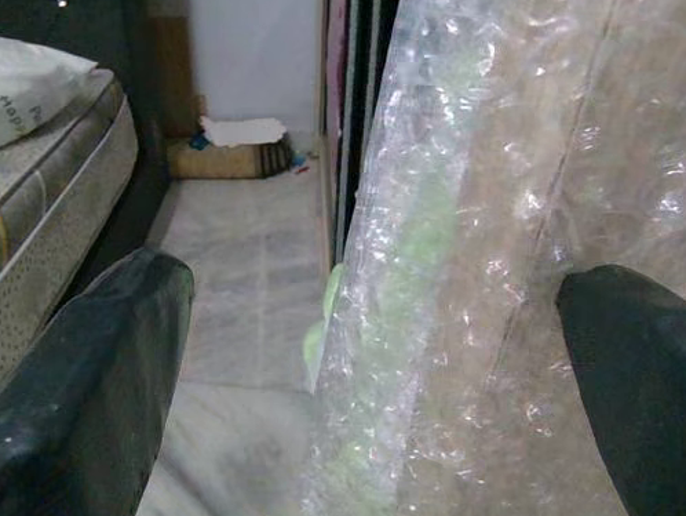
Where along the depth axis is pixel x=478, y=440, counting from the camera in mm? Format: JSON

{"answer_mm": 120}

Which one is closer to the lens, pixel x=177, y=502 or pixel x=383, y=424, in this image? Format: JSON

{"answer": "pixel x=383, y=424"}

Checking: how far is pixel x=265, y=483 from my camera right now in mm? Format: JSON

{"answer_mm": 895}

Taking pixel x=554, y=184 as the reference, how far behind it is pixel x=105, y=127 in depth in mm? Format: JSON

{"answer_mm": 1017}

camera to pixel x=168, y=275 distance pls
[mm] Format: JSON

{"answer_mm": 84}

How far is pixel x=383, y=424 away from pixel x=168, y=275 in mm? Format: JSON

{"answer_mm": 69}

